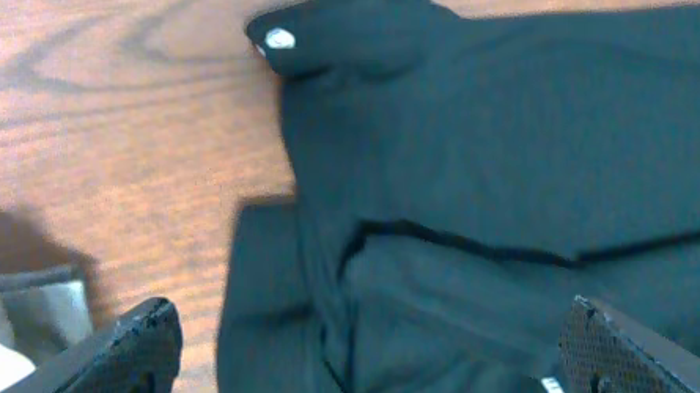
Q1. Which side of the gripper, from the camera's view, would an incorrect description put the small white round logo at [280, 40] on, right or left?
A1. right

Q2. Would cropping away the right half of this picture keep the part of the black fabric at [552, 156] in view?
A2. no

